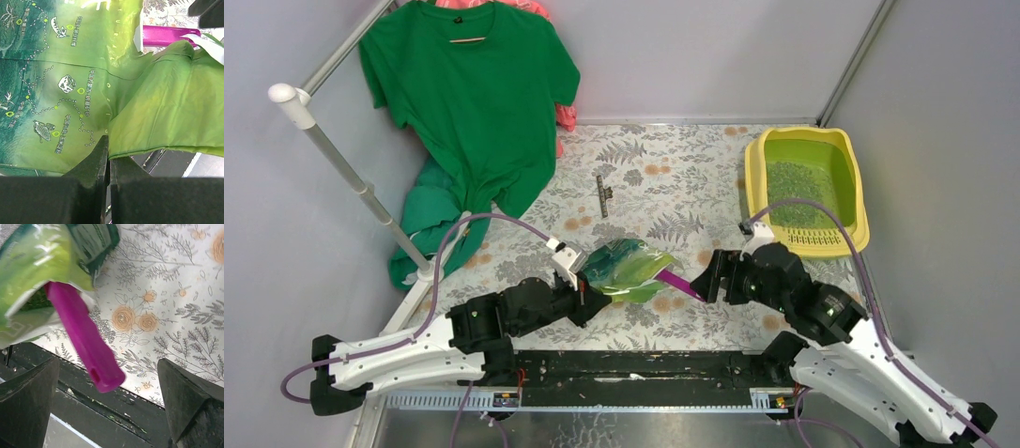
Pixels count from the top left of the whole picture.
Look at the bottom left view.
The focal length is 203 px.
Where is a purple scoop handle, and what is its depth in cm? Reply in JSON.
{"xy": [84, 338], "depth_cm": 17.2}
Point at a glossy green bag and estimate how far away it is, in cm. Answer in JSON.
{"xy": [26, 275], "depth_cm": 19.1}
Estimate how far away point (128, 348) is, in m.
0.325
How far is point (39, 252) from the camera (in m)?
0.192
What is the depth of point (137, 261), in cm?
30.9
